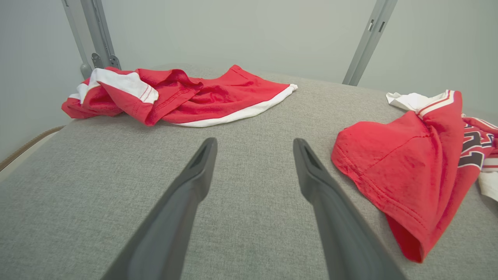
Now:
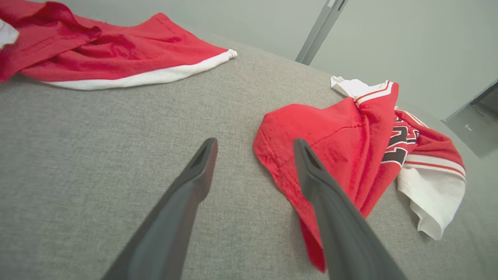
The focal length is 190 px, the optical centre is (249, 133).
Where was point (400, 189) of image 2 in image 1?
[484, 193]
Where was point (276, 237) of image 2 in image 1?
hidden
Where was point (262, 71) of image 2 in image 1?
[322, 98]
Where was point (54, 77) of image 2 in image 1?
[183, 120]
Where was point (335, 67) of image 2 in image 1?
[385, 84]
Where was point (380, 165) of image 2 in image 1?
[458, 169]
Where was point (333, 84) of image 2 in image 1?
[390, 100]
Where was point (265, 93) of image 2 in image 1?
[329, 116]
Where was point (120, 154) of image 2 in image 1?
[236, 170]
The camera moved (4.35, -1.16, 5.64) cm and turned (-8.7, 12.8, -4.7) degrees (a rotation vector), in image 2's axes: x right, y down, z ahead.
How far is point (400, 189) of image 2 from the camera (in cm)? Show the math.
Same point in image 1: (484, 193)
Lens distortion: too large to triangulate
Depth ≈ 23.6 cm
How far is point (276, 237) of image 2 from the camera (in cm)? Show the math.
Same point in image 1: hidden, so can't triangulate
Depth ≈ 16.1 cm
